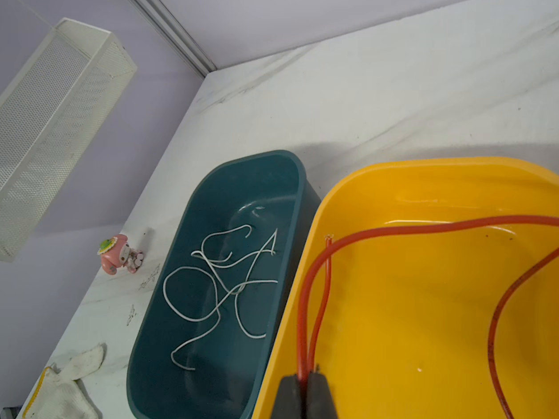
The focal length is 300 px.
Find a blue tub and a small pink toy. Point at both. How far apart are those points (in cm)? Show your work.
Blue tub: at (197, 404), depth ≈ 29.1 cm
Small pink toy: at (117, 255), depth ≈ 44.4 cm
Offset in the image plane ≈ 20.9 cm
Depth offset = 44.4 − 29.1 = 15.3 cm
Straight-line distance = √(offset in the image plane² + depth offset²) = √(20.9² + 15.3²) = 25.9 cm
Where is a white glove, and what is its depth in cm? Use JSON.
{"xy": [64, 413], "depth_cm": 38.9}
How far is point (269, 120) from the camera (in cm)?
45.3
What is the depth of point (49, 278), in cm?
53.5
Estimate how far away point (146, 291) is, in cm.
43.8
